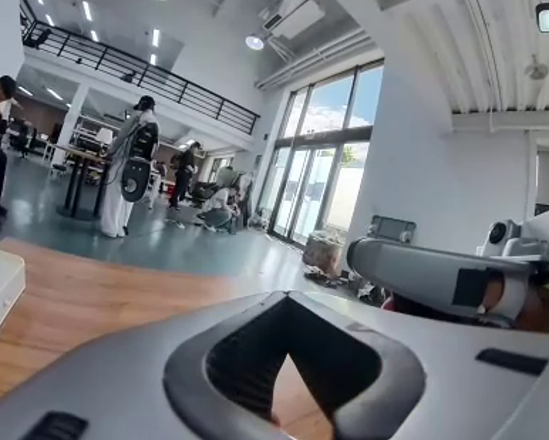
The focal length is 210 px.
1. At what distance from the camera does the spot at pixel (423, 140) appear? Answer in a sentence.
Seen from the camera, the spot at pixel (423, 140) lies at a depth of 260.1 cm.
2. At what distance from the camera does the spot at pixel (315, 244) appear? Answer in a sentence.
Seen from the camera, the spot at pixel (315, 244) lies at a depth of 368.6 cm.
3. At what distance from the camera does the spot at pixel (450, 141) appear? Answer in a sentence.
Seen from the camera, the spot at pixel (450, 141) lies at a depth of 228.6 cm.
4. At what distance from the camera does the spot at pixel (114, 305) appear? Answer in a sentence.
Seen from the camera, the spot at pixel (114, 305) lies at a depth of 50.2 cm.
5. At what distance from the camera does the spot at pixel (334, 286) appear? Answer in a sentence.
Seen from the camera, the spot at pixel (334, 286) lies at a depth of 285.4 cm.
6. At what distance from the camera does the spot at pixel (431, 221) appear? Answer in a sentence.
Seen from the camera, the spot at pixel (431, 221) lies at a depth of 243.9 cm.
